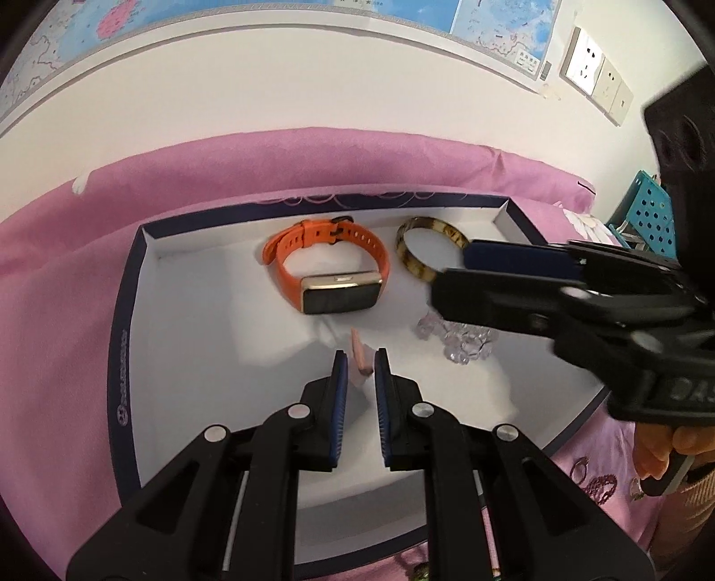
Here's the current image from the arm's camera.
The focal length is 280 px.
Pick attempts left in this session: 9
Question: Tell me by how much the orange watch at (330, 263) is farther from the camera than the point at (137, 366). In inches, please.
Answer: Approximately 2.8 inches

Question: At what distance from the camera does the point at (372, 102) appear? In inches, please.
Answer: Approximately 8.0 inches

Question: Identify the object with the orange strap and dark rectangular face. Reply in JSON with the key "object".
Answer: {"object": "watch"}

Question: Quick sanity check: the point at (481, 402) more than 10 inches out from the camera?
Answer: No

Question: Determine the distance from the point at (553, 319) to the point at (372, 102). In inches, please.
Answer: Approximately 8.9 inches

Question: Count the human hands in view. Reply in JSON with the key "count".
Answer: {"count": 1}

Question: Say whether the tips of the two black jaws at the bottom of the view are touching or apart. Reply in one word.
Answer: Apart

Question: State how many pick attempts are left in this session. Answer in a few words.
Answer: 9 pick attempts left

